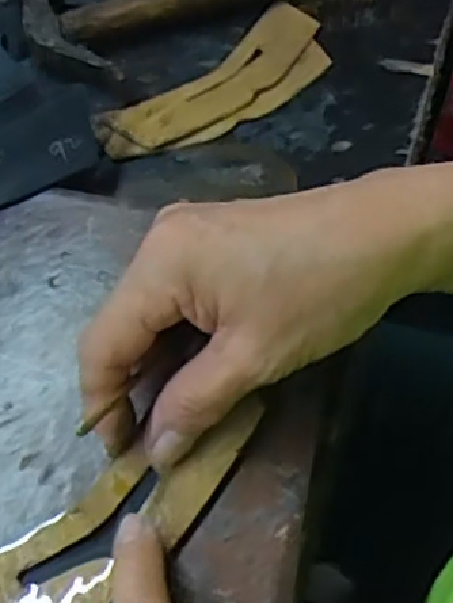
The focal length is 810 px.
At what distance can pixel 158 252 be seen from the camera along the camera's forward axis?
0.874 ft

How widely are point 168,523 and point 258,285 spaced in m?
0.093

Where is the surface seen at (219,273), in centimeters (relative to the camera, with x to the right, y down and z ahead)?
(-0.2, -1.0, 25.9)

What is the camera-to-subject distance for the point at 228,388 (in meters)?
0.274

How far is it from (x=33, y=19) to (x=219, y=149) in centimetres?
13.4

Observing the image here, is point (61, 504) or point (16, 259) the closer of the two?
point (61, 504)

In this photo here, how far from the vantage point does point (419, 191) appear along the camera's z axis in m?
0.272

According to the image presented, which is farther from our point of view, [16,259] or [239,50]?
[239,50]

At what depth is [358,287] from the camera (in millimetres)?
257

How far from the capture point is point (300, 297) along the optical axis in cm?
25.6

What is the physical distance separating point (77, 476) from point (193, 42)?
0.264 meters

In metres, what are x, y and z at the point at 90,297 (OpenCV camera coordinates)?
(-0.059, -0.003, 0.350)

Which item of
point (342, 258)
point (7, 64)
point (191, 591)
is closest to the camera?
point (342, 258)

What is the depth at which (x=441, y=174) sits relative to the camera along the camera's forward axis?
283mm

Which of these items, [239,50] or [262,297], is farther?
[239,50]

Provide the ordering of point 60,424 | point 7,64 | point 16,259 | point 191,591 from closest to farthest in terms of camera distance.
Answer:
point 191,591 < point 60,424 < point 16,259 < point 7,64

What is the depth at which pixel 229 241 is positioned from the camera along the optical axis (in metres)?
0.260

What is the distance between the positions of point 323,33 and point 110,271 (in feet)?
0.675

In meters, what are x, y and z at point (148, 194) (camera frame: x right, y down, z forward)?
(-0.039, -0.055, 0.405)

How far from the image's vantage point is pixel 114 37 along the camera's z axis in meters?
0.450

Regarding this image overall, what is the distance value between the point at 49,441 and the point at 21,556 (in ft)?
0.141

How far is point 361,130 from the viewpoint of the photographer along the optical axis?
411 millimetres

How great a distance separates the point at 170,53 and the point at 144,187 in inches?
3.86
